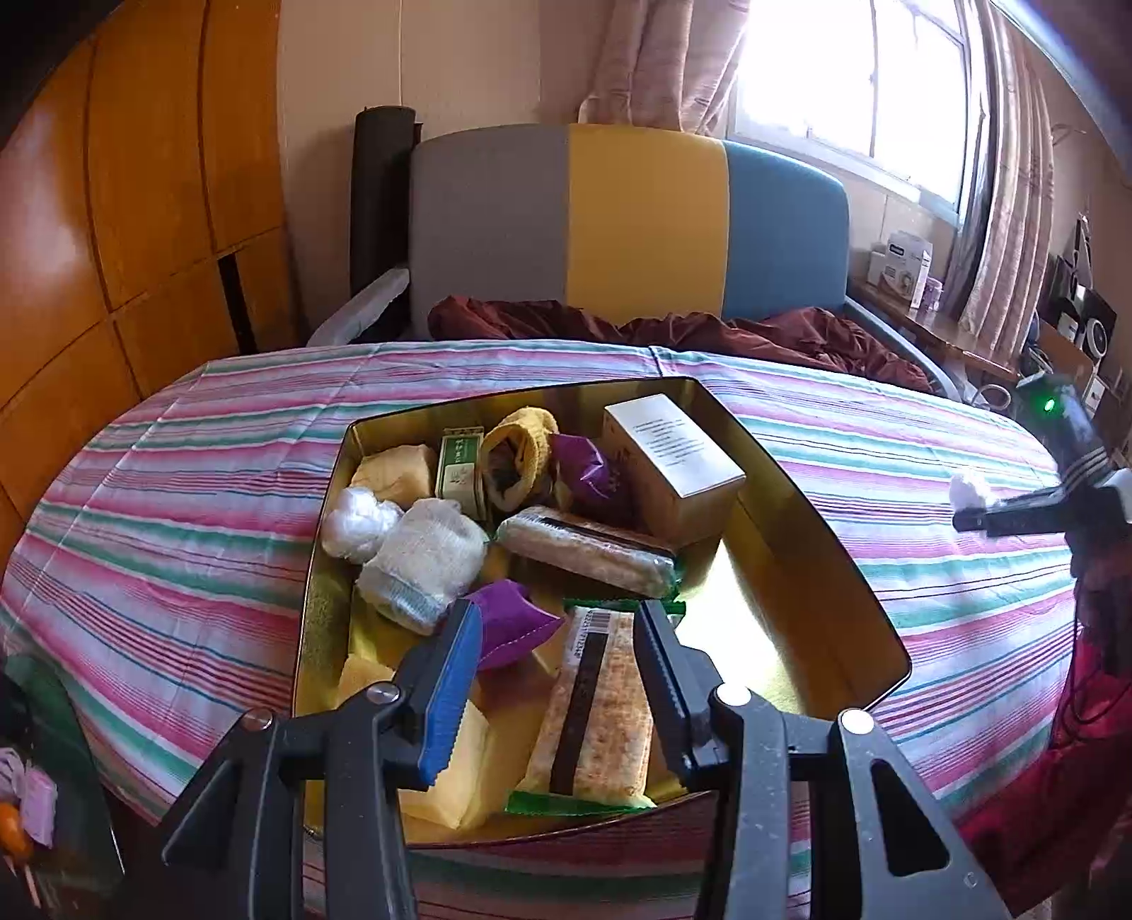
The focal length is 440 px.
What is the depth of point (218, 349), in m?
0.792
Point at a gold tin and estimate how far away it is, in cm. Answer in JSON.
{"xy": [835, 616], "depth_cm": 20.7}
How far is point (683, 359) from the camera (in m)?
0.483
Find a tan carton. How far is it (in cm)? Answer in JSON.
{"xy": [673, 468], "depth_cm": 24.8}
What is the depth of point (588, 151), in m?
0.755
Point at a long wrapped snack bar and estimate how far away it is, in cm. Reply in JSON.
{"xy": [598, 715], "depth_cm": 16.4}
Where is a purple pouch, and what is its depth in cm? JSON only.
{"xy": [513, 627], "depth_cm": 18.6}
